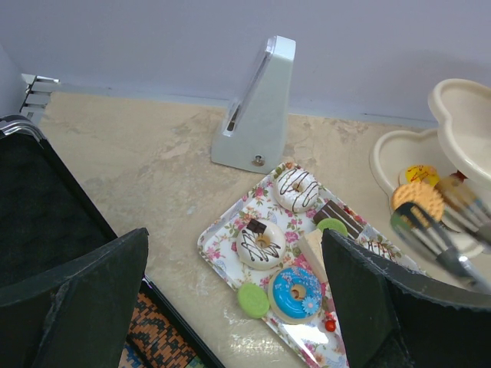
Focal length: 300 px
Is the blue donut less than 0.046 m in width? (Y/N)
N
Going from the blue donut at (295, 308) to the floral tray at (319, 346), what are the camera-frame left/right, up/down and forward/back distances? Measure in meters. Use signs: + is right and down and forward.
(0.032, 0.054, 0.014)
